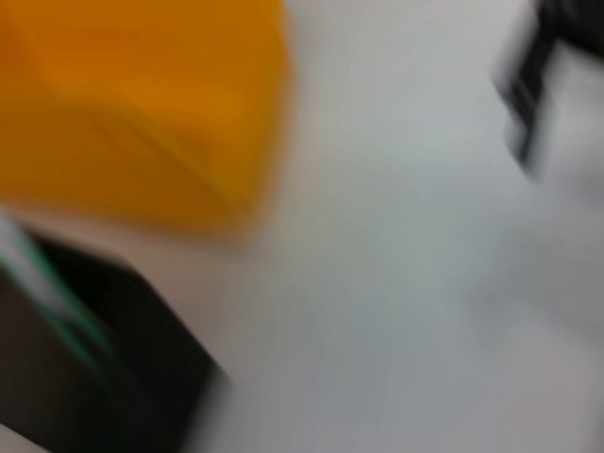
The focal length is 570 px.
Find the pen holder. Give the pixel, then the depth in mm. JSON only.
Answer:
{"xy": [86, 359], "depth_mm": 223}

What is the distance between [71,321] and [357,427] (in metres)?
0.151

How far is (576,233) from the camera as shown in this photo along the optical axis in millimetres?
324

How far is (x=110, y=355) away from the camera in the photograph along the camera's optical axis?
0.220 metres

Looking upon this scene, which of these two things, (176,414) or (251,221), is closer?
(176,414)

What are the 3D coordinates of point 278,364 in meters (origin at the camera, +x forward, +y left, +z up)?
(0.319, 0.009, -0.076)

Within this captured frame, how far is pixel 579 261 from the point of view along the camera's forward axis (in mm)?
316

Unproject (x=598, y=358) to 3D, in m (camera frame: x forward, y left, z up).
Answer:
(0.289, -0.151, -0.065)

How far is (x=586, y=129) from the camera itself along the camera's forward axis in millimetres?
356

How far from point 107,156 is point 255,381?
14.7 centimetres

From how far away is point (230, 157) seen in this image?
309mm

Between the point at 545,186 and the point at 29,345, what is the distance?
29.1cm

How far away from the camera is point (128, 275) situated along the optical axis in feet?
0.751

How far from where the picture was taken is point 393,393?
11.82 inches

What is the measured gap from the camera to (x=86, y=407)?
0.212 metres

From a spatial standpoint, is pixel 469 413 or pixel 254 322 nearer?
pixel 469 413

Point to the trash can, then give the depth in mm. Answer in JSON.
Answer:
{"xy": [142, 94], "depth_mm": 436}

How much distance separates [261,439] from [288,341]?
0.176ft

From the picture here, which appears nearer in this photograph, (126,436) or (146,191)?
(126,436)
